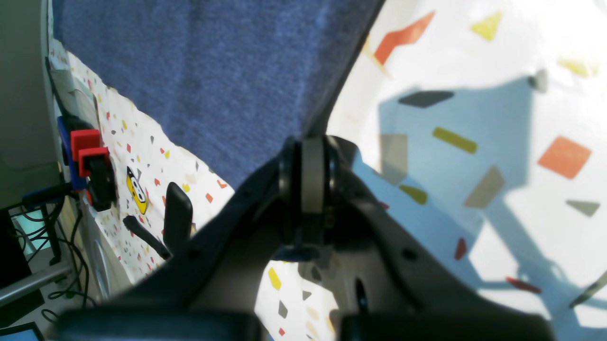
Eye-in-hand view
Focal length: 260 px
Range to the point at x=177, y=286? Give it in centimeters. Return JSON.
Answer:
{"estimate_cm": 5.5}
